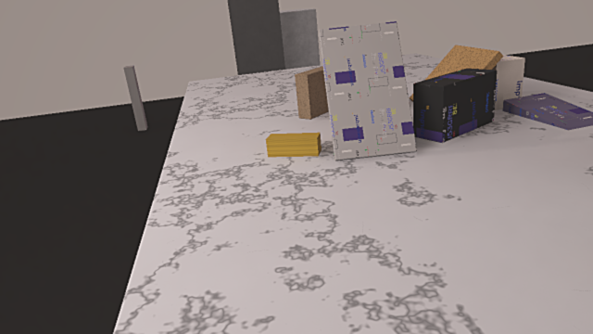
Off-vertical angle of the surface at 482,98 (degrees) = 0 degrees
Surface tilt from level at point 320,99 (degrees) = 90 degrees
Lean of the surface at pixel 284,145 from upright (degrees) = 0 degrees
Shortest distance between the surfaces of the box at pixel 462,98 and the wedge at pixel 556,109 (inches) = 1.5 in
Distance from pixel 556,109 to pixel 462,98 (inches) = 5.1 in
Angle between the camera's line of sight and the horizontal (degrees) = 21 degrees
